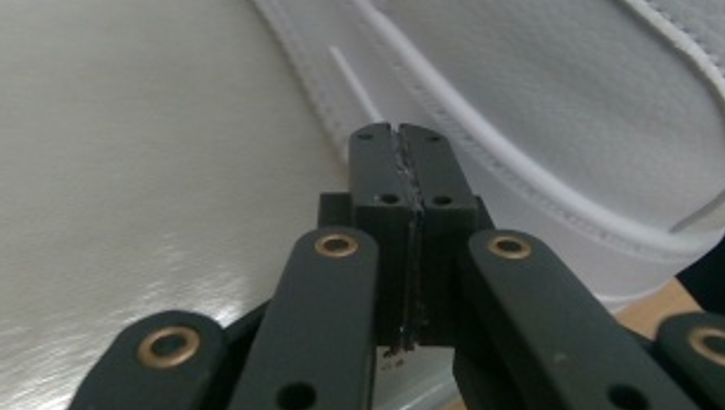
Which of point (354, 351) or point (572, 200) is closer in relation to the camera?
point (354, 351)

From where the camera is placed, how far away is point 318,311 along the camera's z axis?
6.3cm

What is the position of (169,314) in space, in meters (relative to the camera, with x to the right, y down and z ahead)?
(-0.024, 0.014, 0.065)

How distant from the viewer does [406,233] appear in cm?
8.5

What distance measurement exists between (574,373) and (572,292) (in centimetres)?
1.5

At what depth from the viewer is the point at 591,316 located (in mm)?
63

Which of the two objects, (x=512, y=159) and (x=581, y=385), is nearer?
(x=581, y=385)

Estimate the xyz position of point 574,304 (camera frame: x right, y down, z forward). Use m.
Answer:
(0.027, 0.012, 0.065)

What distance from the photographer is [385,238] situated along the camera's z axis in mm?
86

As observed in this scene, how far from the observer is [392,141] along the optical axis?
0.368 ft

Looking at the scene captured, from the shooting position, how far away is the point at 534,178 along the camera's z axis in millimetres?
111

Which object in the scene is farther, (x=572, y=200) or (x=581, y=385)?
(x=572, y=200)

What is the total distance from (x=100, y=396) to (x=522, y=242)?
0.191 feet

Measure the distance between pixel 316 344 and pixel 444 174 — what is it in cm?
4.7

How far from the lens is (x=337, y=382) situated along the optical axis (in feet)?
0.177

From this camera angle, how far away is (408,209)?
8.4 centimetres

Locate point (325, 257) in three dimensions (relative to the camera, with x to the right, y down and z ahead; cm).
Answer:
(-0.5, 0.7, 7.4)

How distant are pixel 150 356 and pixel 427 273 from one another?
4.7cm

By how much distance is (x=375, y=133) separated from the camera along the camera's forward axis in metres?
0.115

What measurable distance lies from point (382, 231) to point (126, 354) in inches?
1.65
